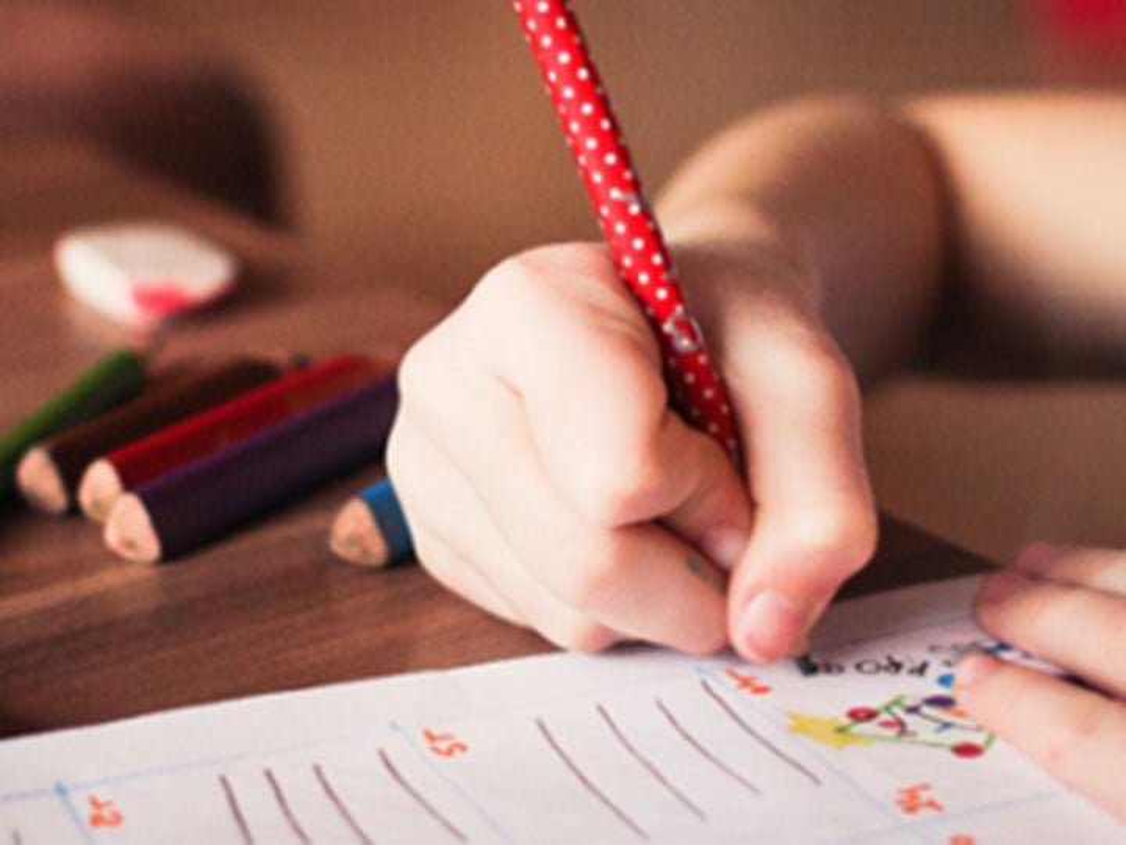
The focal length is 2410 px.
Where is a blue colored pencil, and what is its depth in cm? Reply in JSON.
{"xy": [371, 528], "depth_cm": 45.8}
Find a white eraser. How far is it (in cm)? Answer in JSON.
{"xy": [143, 269], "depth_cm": 60.4}
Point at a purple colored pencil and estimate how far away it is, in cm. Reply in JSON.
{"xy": [252, 474], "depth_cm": 47.8}
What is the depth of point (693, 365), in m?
0.418
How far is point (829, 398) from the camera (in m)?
0.419
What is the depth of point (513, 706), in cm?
41.3
